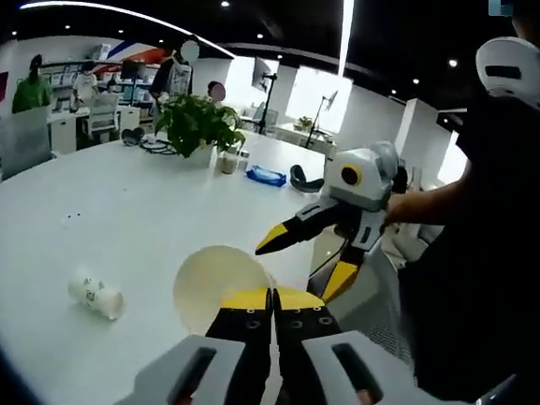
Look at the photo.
Input: What is the distance between the camera and the spot at pixel column 241, row 99? Tell me briefly.
Output: Roughly 16.3ft.
Input: What is the distance between the camera and the spot at pixel column 195, row 163? Tell me briefly.
Output: Roughly 2.7ft.
Input: What is the distance between the camera and the spot at pixel column 249, row 59? Tell me briefly.
Output: Roughly 15.5ft.
Input: What is the distance between the camera and the spot at pixel column 352, row 75? Tell me briefly.
Output: Roughly 14.6ft.
Input: What is the distance between the camera and the spot at pixel column 303, row 267? Tell me briefly.
Output: Roughly 1.5ft.
Input: What is the distance between the camera and the spot at pixel column 251, row 220? Tell me briefly.
Output: Roughly 1.9ft.
Input: How far back from the lens is the spot at pixel column 246, row 88? Tell me briefly.
Output: Estimated at 16.1ft.
Input: Estimate the real-world distance between the spot at pixel column 241, row 99 and the spot at pixel column 251, row 220. Tell me briefly.
Output: Looks like 17.5ft.
